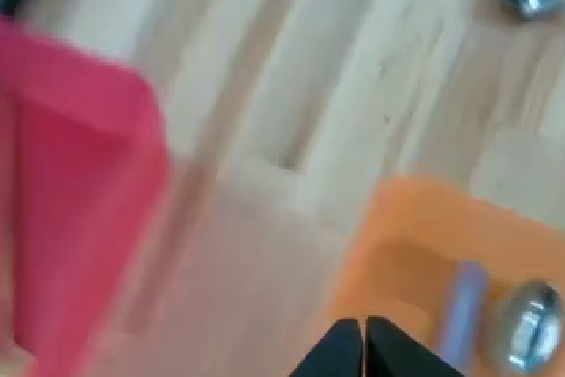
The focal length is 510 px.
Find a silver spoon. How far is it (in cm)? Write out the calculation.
Location: (526, 338)
Edge pixels: (494, 330), (554, 351)
Span in pixels = √((554 - 494)² + (351 - 330)²) = 64 px
Actual span ≈ 3.0 cm
Distance from the camera = focal length · actual span / span in pixels = 510 · 3.0 / 64 = 23.9 cm
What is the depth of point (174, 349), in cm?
25.7
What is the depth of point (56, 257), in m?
0.260
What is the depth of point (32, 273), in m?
0.258
